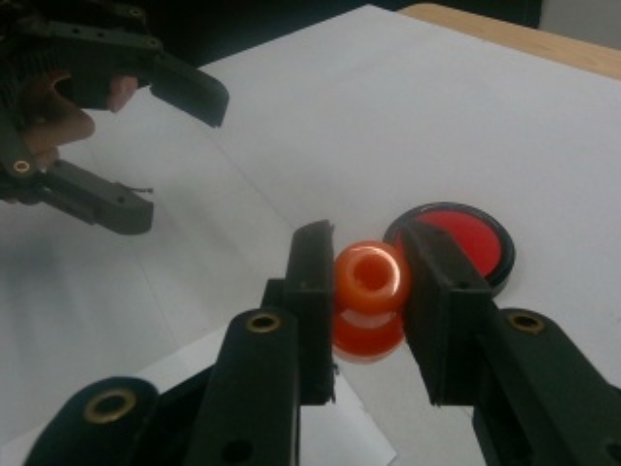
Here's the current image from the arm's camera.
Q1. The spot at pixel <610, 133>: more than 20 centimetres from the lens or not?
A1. Yes.

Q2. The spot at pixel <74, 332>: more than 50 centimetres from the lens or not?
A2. No.

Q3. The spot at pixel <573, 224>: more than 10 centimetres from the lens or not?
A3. Yes.

